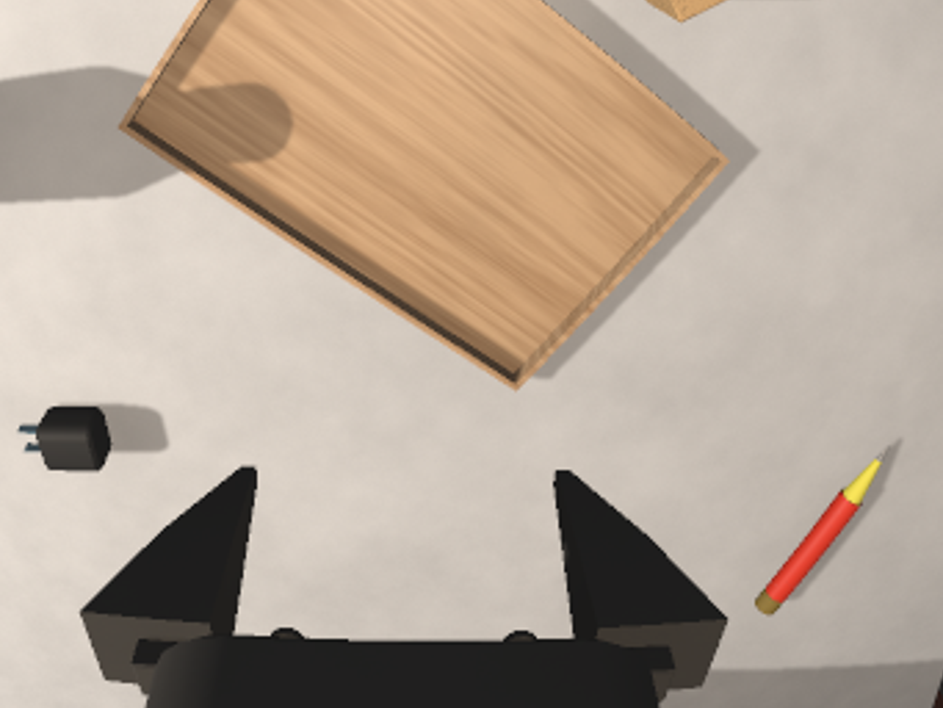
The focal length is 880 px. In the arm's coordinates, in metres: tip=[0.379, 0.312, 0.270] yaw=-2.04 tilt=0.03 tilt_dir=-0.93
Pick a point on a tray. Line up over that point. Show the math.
Tray: at (418, 120)
Where the gripper would land: (403, 132)
Offset right in the image ≈ 0.007 m
Offset up in the image ≈ 0.006 m
Image right, in the arm's axes = (cos(yaw), sin(yaw)) = (cos(-2.04), sin(-2.04)) = (-0.452, -0.892)
Image up, in the arm's axes = (-sin(yaw), cos(yaw)) = (0.892, -0.452)
Move = offset right * image right + offset up * image up = 0.007 * (-0.452, -0.892) + 0.006 * (0.892, -0.452) = (0.002, -0.009) m
Target = tip + move = (0.379, 0.312) + (0.002, -0.009) = (0.381, 0.303) m
Length of the move = sqrt(0.002^2 + (-0.009)^2) = 0.009 m
Already lined up (within 0.02 m)? 0.009 < 0.02, so yes
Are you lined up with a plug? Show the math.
Plug: at (70, 438)
Where the gripper would land: (403, 132)
Offset right in the image ≈ -0.169 m
Offset up in the image ≈ -0.152 m
Image right, in the arm's axes = (cos(yaw), sin(yaw)) = (cos(-2.04), sin(-2.04)) = (-0.452, -0.892)
Image up, in the arm's axes = (-sin(yaw), cos(yaw)) = (0.892, -0.452)
Move = offset right * image right + offset up * image up = -0.169 * (-0.452, -0.892) + (-0.152) * (0.892, -0.452) = (-0.059, 0.219) m
Target = tip + move = (0.379, 0.312) + (-0.059, 0.219) = (0.320, 0.531) m
Length of the move = sqrt((-0.059)^2 + 0.219^2) = 0.227 m
Lined up (within 0.02 m)? 0.227 >= 0.02, so no
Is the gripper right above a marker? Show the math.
Marker: at (817, 540)
Where the gripper would land: (403, 132)
Offset right in the image ≈ 0.252 m
Offset up in the image ≈ -0.243 m
Image right, in the arm's axes = (cos(yaw), sin(yaw)) = (cos(-2.04), sin(-2.04)) = (-0.452, -0.892)
Image up, in the arm's axes = (-sin(yaw), cos(yaw)) = (0.892, -0.452)
Move = offset right * image right + offset up * image up = 0.252 * (-0.452, -0.892) + (-0.243) * (0.892, -0.452) = (-0.331, -0.115) m
Target = tip + move = (0.379, 0.312) + (-0.331, -0.115) = (0.048, 0.197) m
Length of the move = sqrt((-0.331)^2 + (-0.115)^2) = 0.350 m
Lined up (within 0.02 m)? 0.350 >= 0.02, so no
